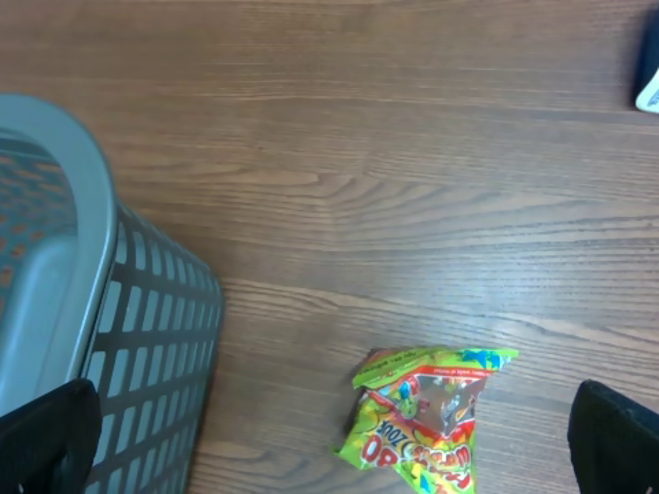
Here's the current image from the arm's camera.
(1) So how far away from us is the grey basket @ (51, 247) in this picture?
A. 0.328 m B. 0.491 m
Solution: B. 0.491 m
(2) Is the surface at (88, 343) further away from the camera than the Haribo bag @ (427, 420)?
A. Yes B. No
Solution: B. No
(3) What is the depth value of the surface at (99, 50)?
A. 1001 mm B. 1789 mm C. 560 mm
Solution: C. 560 mm
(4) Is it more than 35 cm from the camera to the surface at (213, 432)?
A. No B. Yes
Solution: B. Yes
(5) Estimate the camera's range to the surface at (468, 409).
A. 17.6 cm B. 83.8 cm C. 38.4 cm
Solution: C. 38.4 cm
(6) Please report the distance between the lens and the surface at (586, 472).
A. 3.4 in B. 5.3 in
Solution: A. 3.4 in
